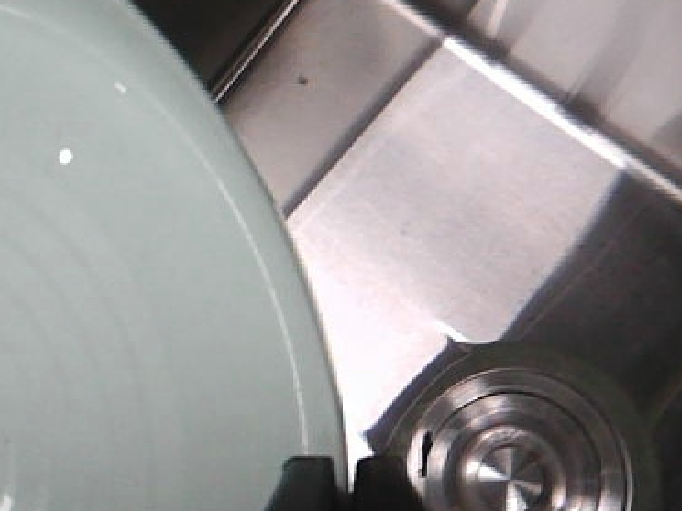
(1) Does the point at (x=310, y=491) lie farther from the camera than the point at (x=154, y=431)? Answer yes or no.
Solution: No
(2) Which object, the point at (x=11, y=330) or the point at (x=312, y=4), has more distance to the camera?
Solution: The point at (x=312, y=4)
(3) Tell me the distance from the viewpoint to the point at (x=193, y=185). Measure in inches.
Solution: Roughly 5.4 in
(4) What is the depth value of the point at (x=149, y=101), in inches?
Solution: Roughly 5.4 in
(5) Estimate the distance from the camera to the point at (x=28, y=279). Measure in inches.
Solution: Roughly 5.8 in
